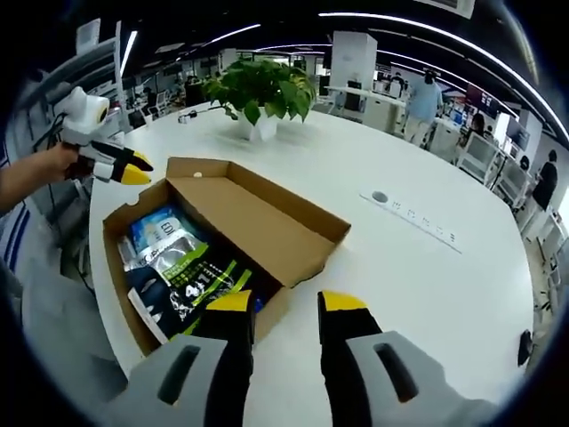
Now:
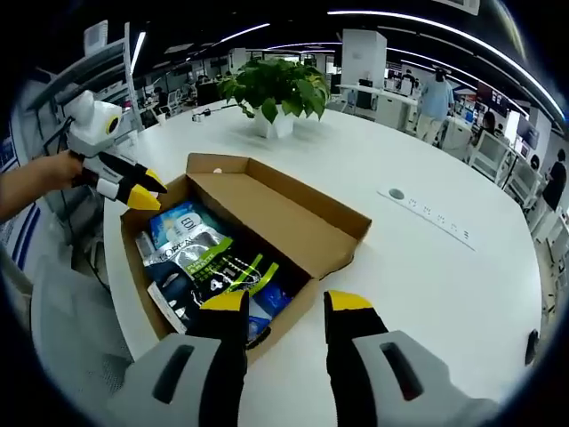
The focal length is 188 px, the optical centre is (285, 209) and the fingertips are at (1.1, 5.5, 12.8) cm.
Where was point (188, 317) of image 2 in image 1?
[164, 322]
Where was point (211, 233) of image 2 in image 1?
[188, 238]
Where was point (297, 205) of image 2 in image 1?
[276, 209]
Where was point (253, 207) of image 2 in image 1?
[230, 213]
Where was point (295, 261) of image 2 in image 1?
[267, 268]
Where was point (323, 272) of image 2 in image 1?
[294, 280]
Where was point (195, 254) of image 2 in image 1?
[172, 260]
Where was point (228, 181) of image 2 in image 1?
[207, 186]
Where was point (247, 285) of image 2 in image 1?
[221, 292]
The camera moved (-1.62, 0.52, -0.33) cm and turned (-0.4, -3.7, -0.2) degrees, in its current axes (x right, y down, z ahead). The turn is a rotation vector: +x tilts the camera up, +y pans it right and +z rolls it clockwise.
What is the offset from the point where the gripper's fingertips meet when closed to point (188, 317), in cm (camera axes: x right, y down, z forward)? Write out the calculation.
Match in image 1: (164, 322)
Lens distortion: too large to triangulate
Estimated depth ≈ 14.1 cm
Right of the camera ≈ -9.4 cm
Down from the camera ≈ 10.3 cm
From the fingertips = (right, down, depth) − fingertips = (-9.4, 10.3, 14.1) − (1.1, 5.5, 12.8) = (-10.5, 4.8, 1.3) cm
Between the fingers? no
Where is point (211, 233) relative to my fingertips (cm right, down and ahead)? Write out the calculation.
Match in image 1: (188, 238)
Lens distortion: small
Without the rotation = (188, 238) rotated by (0.4, 3.7, 0.2) degrees = (203, 235)
Parallax in x = 203 − 211 = -8 px, too small to triangulate
Estimated depth ≈ 25.9 cm
Right of the camera ≈ -10.9 cm
Down from the camera ≈ 3.5 cm
From the fingertips = (right, down, depth) − fingertips = (-10.9, 3.5, 25.9) − (1.1, 5.5, 12.8) = (-12.0, -2.0, 13.1) cm
Between the fingers? no
